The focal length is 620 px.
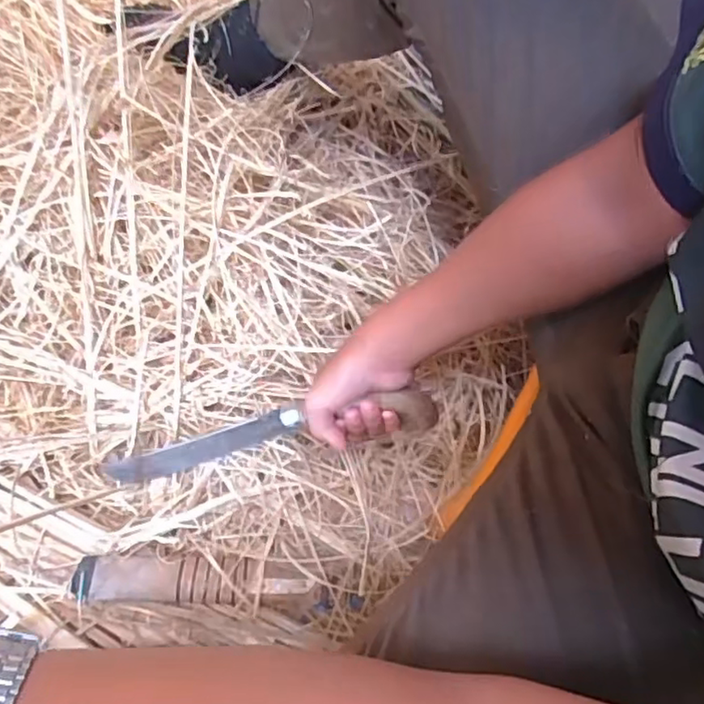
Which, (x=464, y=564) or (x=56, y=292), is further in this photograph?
(x=56, y=292)

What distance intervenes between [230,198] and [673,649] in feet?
1.685

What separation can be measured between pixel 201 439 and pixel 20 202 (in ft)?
1.038

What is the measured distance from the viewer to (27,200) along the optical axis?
66.6cm

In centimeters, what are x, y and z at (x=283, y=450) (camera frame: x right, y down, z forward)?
(-7.3, 10.5, 65.8)

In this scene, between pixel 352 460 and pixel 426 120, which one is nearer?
pixel 352 460

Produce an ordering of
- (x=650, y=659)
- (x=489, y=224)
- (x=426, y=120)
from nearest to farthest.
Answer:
(x=650, y=659) < (x=489, y=224) < (x=426, y=120)

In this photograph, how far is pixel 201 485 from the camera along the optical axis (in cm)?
67.8

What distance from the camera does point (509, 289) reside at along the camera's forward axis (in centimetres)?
42.8

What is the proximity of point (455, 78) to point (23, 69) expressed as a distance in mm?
523

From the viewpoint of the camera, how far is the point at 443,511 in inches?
24.97

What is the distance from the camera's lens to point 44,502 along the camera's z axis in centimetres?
68.2

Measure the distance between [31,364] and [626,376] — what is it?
618mm

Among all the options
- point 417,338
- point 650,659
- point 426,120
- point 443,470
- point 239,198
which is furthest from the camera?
point 426,120

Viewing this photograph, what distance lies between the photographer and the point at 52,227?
67.2 cm

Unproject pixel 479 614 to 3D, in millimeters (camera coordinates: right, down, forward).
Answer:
(66, 135, 318)

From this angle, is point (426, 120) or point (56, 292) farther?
point (426, 120)

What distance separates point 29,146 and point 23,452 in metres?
0.335

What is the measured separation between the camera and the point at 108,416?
2.322 ft

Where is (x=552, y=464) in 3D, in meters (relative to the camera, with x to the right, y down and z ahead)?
(0.127, 0.071, 0.391)

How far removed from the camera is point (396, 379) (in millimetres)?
538

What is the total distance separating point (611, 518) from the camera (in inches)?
13.70

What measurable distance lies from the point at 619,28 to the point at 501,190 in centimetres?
13.2
